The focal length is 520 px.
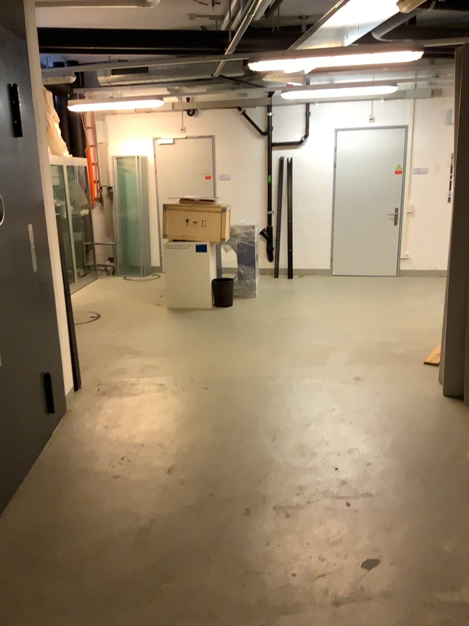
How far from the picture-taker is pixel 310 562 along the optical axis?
7.61ft

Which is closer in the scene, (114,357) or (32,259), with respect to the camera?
(32,259)

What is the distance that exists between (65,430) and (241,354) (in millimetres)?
1843

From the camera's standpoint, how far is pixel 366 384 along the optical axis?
14.0 feet

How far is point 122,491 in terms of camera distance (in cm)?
289

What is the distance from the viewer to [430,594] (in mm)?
2139

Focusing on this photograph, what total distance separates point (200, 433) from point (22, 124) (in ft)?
7.23

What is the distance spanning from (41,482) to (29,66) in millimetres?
2472

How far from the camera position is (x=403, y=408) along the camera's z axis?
381 centimetres

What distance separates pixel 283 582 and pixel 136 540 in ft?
2.40

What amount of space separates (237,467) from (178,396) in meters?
1.13

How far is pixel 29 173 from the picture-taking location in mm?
3043

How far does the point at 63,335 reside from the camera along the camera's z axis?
12.6 feet

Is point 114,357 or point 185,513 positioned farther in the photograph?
point 114,357

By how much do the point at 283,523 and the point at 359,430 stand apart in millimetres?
1118

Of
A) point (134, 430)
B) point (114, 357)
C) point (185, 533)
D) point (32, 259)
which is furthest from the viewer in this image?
point (114, 357)

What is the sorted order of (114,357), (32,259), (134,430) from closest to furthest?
1. (32,259)
2. (134,430)
3. (114,357)

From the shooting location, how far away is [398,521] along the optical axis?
8.50 ft

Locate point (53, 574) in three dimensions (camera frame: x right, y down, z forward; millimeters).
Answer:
(-787, 1174, 2281)

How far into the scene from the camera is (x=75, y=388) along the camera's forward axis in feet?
13.7

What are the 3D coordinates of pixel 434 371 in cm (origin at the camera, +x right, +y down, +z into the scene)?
(174, 57, 450)

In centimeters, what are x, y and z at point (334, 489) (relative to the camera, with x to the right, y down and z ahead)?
(56, 101, 287)

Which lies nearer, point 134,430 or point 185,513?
point 185,513
